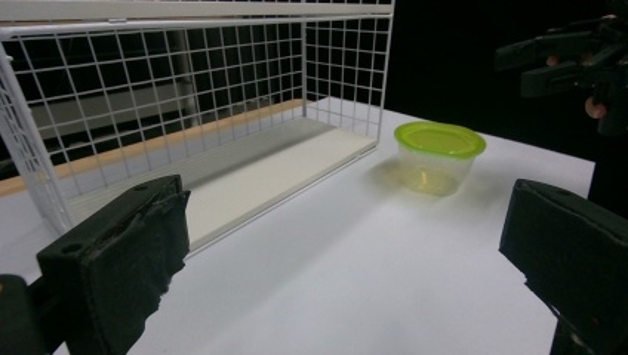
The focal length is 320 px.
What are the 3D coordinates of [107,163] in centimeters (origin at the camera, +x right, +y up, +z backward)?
(-27.8, 1.9, -42.9)

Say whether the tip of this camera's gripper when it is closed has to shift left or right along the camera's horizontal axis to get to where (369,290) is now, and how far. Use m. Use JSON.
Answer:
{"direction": "right", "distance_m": 0.035}

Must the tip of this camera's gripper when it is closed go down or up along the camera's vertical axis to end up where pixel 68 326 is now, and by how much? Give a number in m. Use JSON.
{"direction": "down", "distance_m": 0.017}

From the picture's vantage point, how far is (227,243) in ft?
0.998

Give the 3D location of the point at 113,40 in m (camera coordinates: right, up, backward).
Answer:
(-0.266, 0.182, -0.422)

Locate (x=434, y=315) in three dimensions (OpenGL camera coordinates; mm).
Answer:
(90, -103, -239)

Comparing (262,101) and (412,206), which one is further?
(262,101)

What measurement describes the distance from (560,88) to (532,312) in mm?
194

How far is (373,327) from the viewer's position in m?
0.230

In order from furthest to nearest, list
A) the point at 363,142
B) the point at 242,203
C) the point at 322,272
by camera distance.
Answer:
the point at 363,142
the point at 242,203
the point at 322,272

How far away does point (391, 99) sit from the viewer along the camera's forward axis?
0.755m

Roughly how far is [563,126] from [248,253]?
56.1 cm

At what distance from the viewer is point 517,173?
17.19 inches

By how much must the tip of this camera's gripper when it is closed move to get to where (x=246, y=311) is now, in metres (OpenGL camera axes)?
(-0.060, -0.092, -0.125)

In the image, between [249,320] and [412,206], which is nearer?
[249,320]

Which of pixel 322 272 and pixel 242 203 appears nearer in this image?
pixel 322 272

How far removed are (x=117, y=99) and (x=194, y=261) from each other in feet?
0.949

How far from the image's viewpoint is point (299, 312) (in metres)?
0.239

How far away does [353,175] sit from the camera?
1.402 ft

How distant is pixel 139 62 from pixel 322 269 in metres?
0.386

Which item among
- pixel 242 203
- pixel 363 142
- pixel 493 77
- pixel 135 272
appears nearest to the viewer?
pixel 135 272

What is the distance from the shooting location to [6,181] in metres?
0.397

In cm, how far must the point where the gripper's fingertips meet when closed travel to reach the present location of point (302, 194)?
27.2

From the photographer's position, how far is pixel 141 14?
195 mm

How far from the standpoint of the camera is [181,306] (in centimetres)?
24.1

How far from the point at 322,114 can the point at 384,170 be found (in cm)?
24.4

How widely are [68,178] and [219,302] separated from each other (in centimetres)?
29.3
